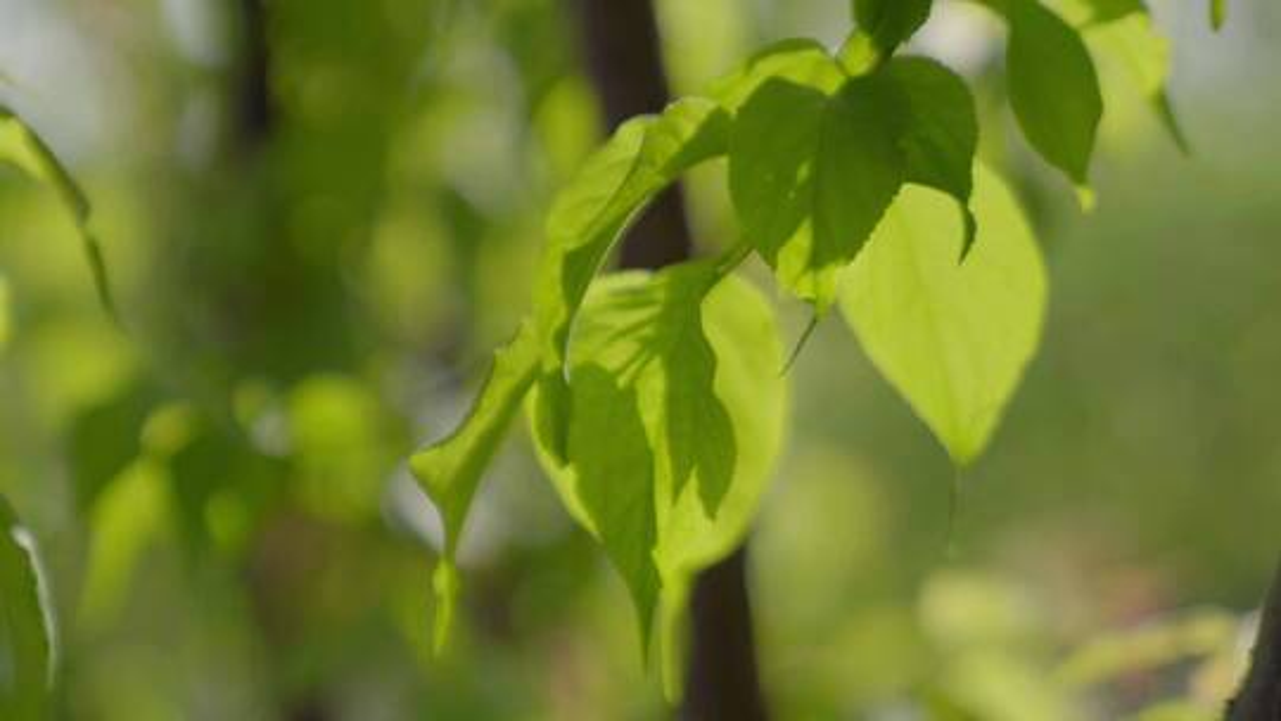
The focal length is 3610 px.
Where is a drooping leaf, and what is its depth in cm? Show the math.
Position in the image: (667, 430)
Opposite edges: (672, 691), (686, 264)
Size in the image = √((686 - 672)² + (691 - 264)²) = 427 px
Real size ≈ 8.8 cm
Depth = focal length × real size / size in the image = 3610 × 8.8 / 427 = 74.4 cm
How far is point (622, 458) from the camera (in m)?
0.73
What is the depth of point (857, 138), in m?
0.71
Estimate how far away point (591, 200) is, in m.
0.73
